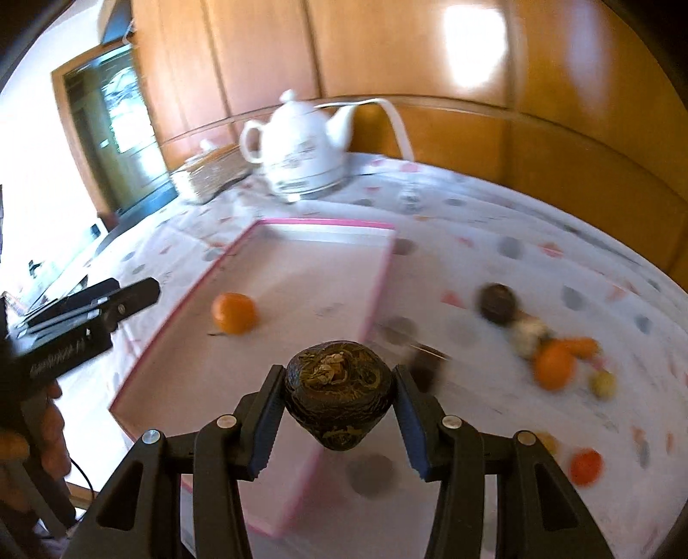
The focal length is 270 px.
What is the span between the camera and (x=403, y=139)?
30.6cm

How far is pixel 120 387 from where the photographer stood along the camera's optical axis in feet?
0.551

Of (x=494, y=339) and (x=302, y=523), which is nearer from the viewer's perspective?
(x=302, y=523)

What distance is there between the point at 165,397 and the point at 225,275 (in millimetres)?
157

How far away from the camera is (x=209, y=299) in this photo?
10.73 inches

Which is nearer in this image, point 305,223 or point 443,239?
point 443,239

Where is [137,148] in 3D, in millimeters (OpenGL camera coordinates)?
(-2947, 2233, -2565)

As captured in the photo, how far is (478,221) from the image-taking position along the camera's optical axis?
12.46 inches

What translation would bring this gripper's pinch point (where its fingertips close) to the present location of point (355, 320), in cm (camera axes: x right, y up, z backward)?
(1.4, 1.9, -9.8)

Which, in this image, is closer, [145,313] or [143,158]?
[145,313]

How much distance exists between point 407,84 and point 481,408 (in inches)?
18.66

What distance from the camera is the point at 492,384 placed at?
17.2 cm

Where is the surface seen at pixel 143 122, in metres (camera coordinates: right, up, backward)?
(-2.837, 2.600, -2.398)

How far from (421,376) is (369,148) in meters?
0.465

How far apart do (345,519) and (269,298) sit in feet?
0.684

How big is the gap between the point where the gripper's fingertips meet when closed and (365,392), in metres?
0.035

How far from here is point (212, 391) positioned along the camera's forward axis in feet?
0.636

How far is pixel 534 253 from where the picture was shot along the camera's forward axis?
0.792 ft

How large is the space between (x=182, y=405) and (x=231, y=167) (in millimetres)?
564

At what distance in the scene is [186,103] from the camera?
0.681 meters

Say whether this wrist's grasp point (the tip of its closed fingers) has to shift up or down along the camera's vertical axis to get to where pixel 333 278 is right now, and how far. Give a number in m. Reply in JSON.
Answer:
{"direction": "up", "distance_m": 0.058}

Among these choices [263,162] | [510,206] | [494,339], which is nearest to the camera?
[494,339]

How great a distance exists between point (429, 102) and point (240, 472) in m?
0.500

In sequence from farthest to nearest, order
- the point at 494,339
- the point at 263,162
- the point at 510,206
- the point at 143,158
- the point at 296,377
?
the point at 143,158 → the point at 263,162 → the point at 510,206 → the point at 494,339 → the point at 296,377

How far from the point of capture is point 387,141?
1.410 feet

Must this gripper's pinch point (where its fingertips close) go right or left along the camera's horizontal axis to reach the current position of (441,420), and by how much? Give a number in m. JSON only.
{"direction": "right", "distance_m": 0.032}

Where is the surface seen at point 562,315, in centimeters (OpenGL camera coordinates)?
(23.4, -1.6, -20.1)
